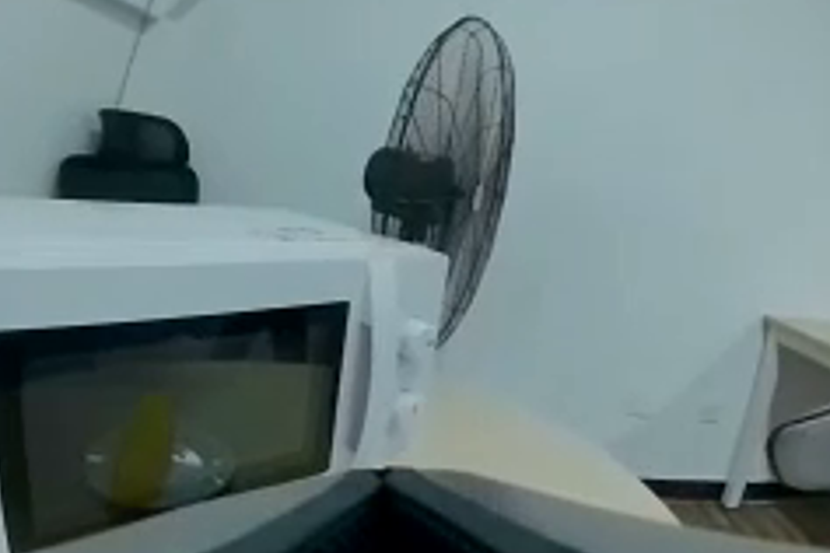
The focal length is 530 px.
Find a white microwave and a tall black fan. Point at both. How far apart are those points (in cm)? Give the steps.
White microwave: pixel (113, 362), depth ≈ 31.0 cm
Tall black fan: pixel (439, 173), depth ≈ 119.6 cm
Offset in the image plane ≈ 37.6 cm
Depth offset = 119.6 − 31.0 = 88.6 cm
Total distance = √(offset in the image plane² + depth offset²) = √(37.6² + 88.6²) = 96.2 cm
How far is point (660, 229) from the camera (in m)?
1.643
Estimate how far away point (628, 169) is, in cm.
163.7
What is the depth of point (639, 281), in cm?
166.2
